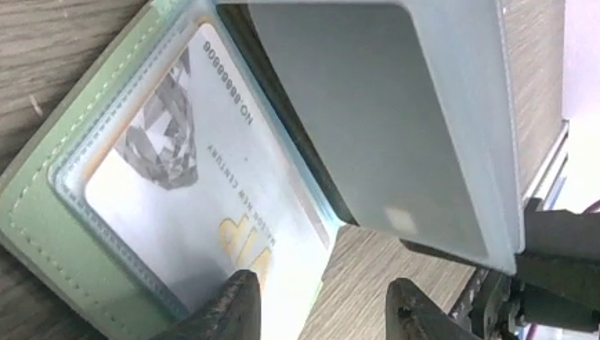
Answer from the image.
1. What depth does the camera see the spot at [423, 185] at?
152 millimetres
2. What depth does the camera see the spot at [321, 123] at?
161 millimetres
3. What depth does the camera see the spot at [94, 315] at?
118 millimetres
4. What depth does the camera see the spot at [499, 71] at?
135 millimetres
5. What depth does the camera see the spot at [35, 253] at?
106 millimetres
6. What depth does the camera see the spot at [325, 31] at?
135 millimetres
